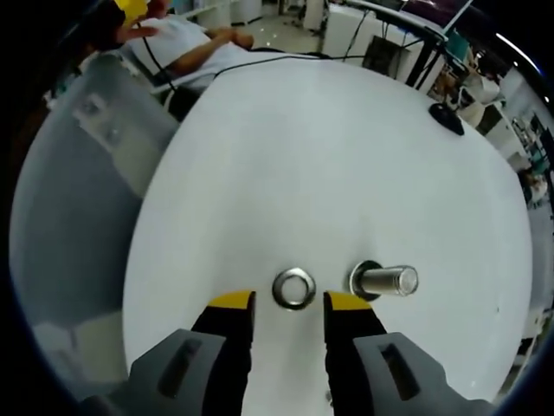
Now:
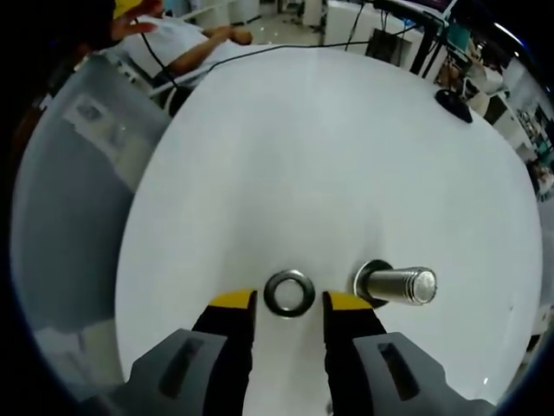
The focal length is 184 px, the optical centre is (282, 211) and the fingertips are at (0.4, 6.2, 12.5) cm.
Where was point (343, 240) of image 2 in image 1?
[339, 243]
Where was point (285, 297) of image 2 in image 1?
[290, 292]
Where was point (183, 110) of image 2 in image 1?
[190, 116]
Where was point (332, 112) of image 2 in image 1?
[331, 125]
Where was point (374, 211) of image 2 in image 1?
[367, 217]
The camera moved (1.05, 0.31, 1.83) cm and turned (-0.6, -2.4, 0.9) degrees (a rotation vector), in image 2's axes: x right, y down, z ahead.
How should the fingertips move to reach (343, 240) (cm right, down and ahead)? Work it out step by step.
Same point in image 1: (339, 243)
Lens distortion: small
With the camera's turn undone = (339, 243) rotated by (0.6, 2.4, -0.9) degrees = (348, 240)
Parallax in x = 348 - 343 = 5 px, too small to triangulate
Estimated depth ≈ 13.1 cm
Right of the camera ≈ 4.5 cm
Down from the camera ≈ 2.1 cm
Offset = (right, down, depth) - fingertips = (4.5, 2.1, 13.1) - (0.4, 6.2, 12.5) = (4.1, -4.1, 0.6) cm
Between the fingers? no
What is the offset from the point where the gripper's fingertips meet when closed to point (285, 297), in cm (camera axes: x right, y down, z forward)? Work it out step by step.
Same point in image 1: (290, 292)
Lens distortion: small
With the camera's turn undone = (290, 292) rotated by (0.6, 2.4, -0.9) degrees = (299, 290)
Parallax in x = 299 - 285 = 14 px
Pixels from centre = 299 - 282 = 17 px
Depth = (focal length * move right - pixels from centre * move ahead) / parallax = (184 * 1.05 - 17 * 1.83) / 14 = (193.2 - 31.11) / 14 = 162.09 / 14 = 11.6 cm
Right of the camera ≈ 0.2 cm
Down from the camera ≈ 5.8 cm
Offset = (right, down, depth) - fingertips = (0.2, 5.8, 11.6) - (0.4, 6.2, 12.5) = (-0.2, -0.4, -0.9) cm
Between the fingers? yes
